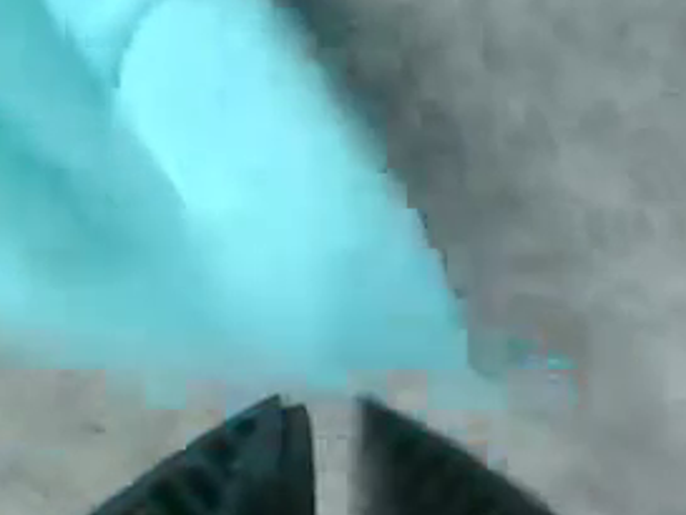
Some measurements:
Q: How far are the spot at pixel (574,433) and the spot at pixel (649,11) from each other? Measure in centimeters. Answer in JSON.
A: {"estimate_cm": 8.2}
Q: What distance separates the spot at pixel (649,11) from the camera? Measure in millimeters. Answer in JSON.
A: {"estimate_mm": 174}
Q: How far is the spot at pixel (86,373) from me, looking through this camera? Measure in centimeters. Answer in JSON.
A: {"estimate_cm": 22.4}
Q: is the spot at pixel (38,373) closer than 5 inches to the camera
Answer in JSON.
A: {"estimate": false}
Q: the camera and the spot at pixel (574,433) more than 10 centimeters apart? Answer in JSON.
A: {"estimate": true}
